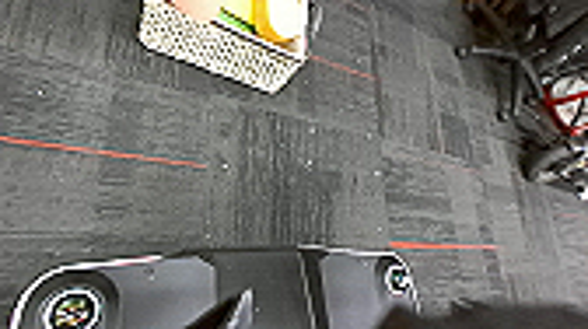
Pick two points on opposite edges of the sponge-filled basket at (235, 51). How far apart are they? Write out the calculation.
Actual size ≈ 38.3 cm
Opposite edges: (142, 26), (297, 69)
Size in pixels = √((297 - 142)² + (69 - 26)²) = 161 px
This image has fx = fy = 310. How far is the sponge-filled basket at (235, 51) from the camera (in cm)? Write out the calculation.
Distance from the camera = focal length · actual size / size in pixels = 310 · 38.3 / 161 = 73.7 cm
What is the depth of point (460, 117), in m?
1.463
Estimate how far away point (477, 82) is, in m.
1.637
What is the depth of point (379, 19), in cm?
133.6
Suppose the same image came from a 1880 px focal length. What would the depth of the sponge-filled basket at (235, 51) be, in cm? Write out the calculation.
Distance from the camera = focal length · actual size / size in pixels = 1880 · 38.3 / 161 = 447.2 cm
